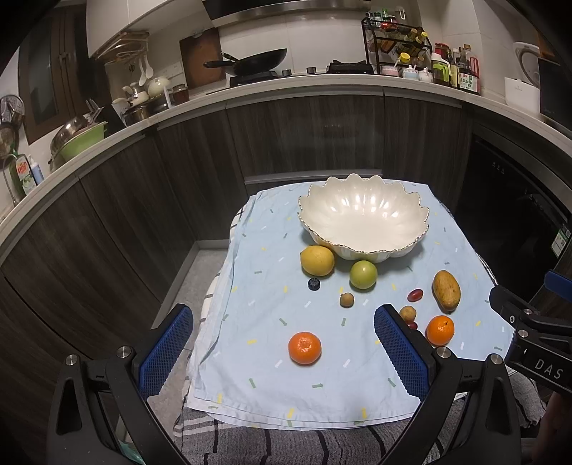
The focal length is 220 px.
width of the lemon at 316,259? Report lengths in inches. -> roughly 2.3 inches
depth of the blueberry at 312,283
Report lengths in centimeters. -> roughly 37.4 centimeters
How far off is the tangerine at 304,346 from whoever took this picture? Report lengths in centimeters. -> roughly 26.6 centimeters
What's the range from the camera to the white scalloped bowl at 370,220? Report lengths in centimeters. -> roughly 48.7 centimeters
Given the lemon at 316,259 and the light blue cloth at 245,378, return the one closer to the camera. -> the light blue cloth
